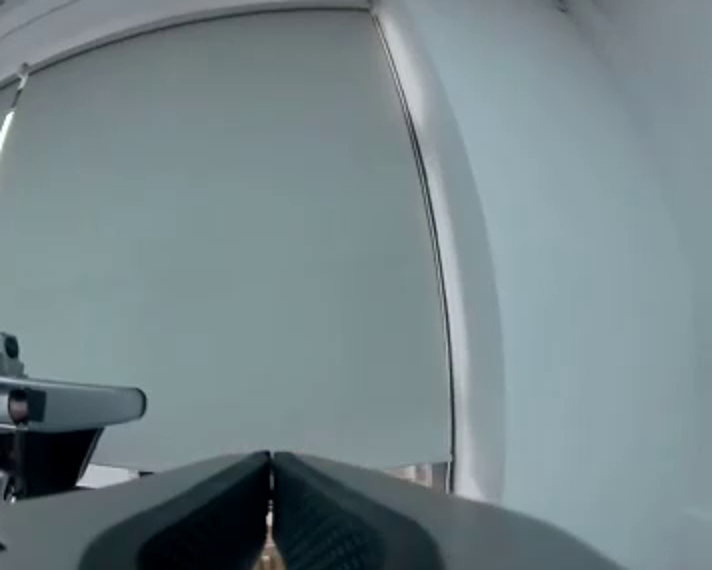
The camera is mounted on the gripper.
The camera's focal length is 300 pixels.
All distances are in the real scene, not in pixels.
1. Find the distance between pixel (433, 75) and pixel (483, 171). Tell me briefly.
approx 35.7 cm
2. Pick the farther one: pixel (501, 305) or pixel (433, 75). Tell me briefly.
That's pixel (433, 75).
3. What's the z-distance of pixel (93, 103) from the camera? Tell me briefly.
Looks like 78.3 cm.
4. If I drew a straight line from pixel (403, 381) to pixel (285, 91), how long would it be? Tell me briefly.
Roughly 99.1 cm in a straight line.
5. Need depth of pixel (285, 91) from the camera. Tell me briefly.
Depth: 92.3 cm.
